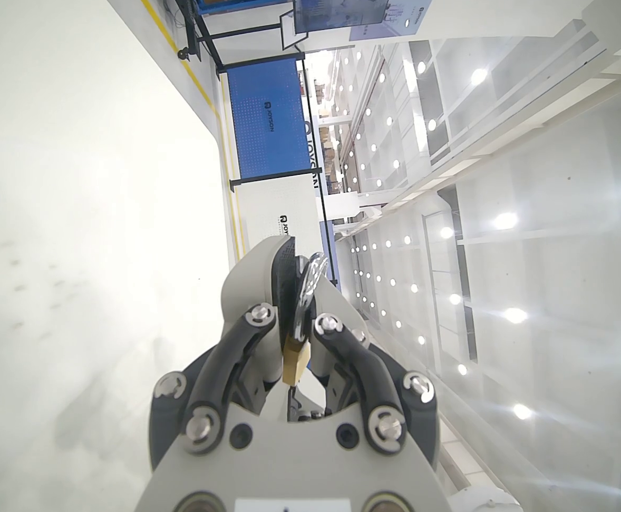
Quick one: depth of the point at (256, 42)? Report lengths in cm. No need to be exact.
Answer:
275 centimetres
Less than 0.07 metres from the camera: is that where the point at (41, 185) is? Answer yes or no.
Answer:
no
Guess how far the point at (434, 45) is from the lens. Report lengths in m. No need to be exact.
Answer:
5.44 metres
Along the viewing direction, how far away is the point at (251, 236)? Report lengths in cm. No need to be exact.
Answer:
318 centimetres
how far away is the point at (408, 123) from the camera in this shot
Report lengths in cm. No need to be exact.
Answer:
665 centimetres
